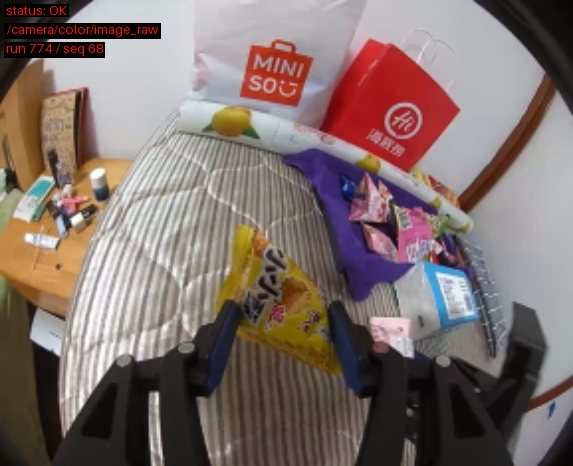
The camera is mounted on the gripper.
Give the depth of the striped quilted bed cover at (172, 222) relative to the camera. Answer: roughly 7.7 inches
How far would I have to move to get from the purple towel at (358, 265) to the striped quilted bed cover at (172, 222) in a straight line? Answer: roughly 7.4 inches
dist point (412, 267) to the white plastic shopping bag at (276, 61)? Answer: roughly 13.1 inches
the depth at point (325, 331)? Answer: roughly 4.2 inches
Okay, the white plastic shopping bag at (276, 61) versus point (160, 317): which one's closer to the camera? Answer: point (160, 317)
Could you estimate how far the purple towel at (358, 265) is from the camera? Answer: roughly 8.3 inches
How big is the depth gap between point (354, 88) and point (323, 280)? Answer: roughly 2.8 inches
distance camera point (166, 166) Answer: roughly 9.1 inches
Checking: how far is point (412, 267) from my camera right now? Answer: roughly 9.4 inches
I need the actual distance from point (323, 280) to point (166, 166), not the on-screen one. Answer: roughly 9.0 inches
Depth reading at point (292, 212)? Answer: roughly 10.6 inches
